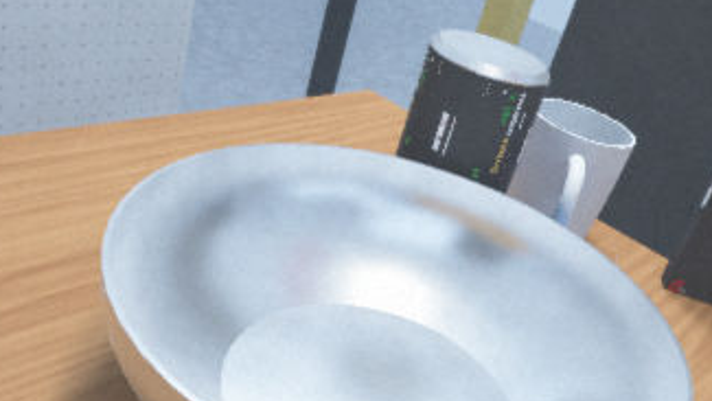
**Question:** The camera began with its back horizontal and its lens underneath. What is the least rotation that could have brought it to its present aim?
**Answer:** Approx. 64 deg.

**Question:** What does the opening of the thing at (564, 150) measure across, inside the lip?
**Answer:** Approx. 67 mm.

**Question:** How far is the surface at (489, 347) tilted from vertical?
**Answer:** Approx. 61 deg.

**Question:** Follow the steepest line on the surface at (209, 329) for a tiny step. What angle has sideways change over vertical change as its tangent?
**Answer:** Approx. 61 deg.

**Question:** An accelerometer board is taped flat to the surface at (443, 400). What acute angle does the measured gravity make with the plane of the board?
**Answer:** Approx. 90 deg.

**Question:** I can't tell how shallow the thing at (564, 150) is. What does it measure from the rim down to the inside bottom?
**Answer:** Approx. 75 mm.

